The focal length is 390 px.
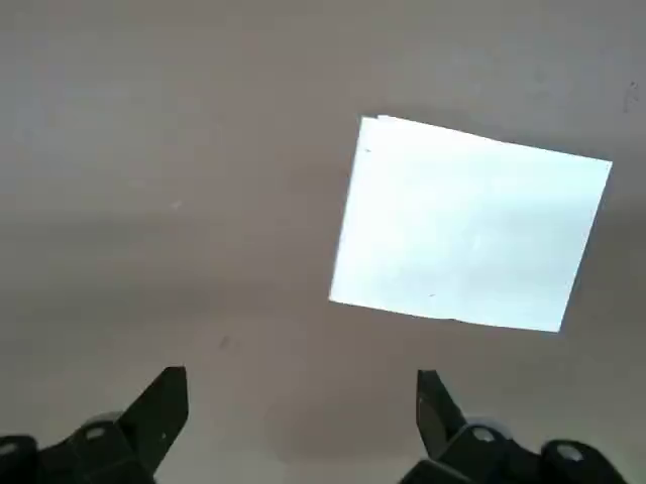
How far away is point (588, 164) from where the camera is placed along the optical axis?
0.433 metres

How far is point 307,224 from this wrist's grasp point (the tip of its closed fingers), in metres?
0.299

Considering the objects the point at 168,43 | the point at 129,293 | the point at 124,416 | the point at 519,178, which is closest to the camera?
the point at 124,416

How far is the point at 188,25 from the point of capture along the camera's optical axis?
1.292 feet

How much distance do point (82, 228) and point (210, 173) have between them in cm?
16.2

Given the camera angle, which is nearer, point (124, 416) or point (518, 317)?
point (124, 416)

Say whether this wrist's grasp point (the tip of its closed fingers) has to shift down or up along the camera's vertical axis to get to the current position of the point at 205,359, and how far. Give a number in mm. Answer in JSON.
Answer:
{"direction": "down", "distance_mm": 88}

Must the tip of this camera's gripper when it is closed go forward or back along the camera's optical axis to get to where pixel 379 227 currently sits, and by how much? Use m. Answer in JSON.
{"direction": "forward", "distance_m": 0.285}

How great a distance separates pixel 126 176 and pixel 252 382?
0.938 feet

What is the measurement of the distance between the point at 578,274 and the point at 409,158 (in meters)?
0.251

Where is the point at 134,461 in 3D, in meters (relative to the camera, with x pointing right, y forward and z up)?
(-0.039, 0.079, -0.043)

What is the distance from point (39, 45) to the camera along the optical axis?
396 mm

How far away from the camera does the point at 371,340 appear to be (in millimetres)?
480

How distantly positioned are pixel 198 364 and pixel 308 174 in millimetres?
270

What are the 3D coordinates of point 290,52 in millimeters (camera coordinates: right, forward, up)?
(-36, 402, 201)

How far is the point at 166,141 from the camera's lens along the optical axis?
42.0 centimetres

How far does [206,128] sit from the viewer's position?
418mm

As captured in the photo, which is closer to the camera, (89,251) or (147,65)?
(147,65)

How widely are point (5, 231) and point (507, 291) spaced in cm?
58.4

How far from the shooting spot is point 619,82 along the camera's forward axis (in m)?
0.414

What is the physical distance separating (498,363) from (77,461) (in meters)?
0.497

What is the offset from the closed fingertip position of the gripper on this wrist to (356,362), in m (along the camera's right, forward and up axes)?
(0.048, 0.331, -0.092)

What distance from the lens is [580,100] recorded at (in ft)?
1.371

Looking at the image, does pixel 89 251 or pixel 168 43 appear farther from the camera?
pixel 89 251

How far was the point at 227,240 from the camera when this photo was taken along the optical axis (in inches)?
17.60

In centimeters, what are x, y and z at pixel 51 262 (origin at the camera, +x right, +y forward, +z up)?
(-31.6, 45.0, -1.7)

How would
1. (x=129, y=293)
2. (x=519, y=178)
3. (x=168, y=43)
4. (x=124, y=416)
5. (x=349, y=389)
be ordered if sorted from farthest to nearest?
(x=349, y=389) > (x=129, y=293) > (x=519, y=178) > (x=168, y=43) > (x=124, y=416)
